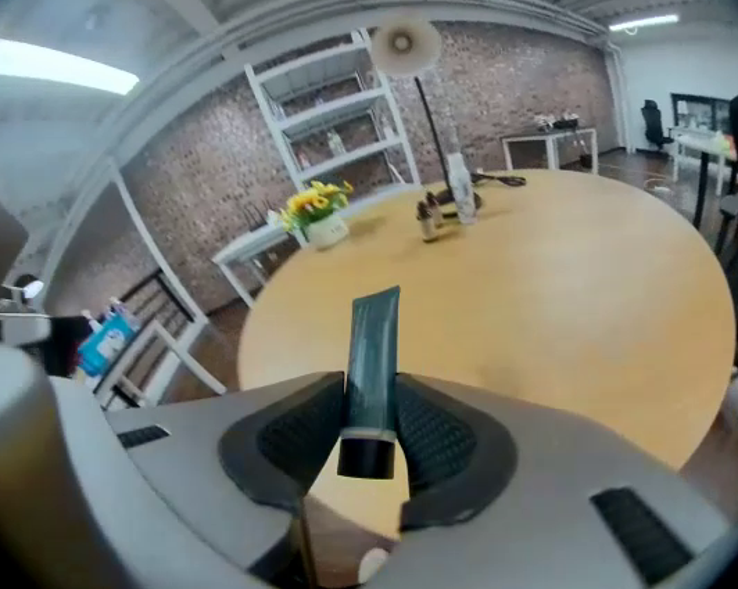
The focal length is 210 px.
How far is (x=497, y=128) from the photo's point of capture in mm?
1940

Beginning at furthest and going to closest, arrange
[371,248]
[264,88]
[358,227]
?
[264,88] → [358,227] → [371,248]

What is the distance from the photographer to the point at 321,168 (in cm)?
144.1

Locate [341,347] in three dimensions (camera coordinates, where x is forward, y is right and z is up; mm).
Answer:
(277, -36, -71)

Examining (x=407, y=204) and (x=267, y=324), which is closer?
(x=267, y=324)

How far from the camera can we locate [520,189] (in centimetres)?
45.5

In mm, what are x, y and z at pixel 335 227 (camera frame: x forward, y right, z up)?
(604, -103, 199)

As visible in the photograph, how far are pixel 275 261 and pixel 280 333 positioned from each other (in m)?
2.385

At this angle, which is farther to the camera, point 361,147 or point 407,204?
point 361,147

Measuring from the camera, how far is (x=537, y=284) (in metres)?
0.221

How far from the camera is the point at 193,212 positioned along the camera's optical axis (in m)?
1.973

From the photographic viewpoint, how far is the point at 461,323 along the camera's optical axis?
231mm

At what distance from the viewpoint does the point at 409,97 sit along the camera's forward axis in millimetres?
1701

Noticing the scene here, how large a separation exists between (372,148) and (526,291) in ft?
5.604

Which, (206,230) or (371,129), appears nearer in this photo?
(371,129)

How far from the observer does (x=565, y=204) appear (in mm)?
319

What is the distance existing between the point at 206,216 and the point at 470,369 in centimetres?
292.8

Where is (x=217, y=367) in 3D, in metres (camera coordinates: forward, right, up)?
(1.700, -1.415, -0.720)

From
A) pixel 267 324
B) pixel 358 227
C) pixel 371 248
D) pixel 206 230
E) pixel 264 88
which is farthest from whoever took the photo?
pixel 206 230

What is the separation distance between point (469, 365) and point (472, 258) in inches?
7.55

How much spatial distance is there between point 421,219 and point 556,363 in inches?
12.65

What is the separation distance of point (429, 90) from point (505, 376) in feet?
9.371

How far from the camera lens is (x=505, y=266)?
0.881 feet
